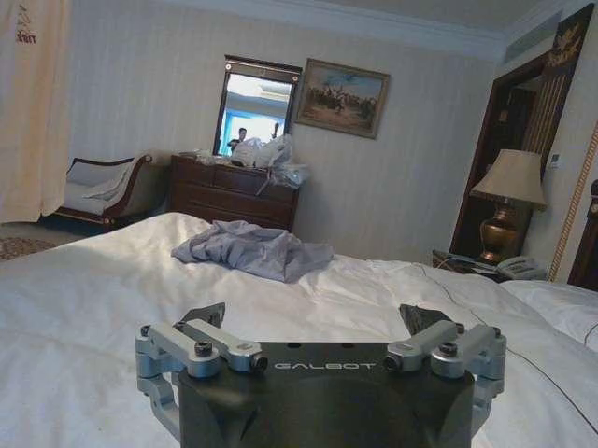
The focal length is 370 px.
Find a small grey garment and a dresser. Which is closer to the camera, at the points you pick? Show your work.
Small grey garment: pixel (273, 254), depth ≈ 124.4 cm
Dresser: pixel (206, 191), depth ≈ 322.6 cm
Comparison: 124.4 < 322.6
Closer: small grey garment
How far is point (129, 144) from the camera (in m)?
3.732
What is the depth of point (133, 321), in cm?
70.9
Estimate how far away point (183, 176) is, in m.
3.219
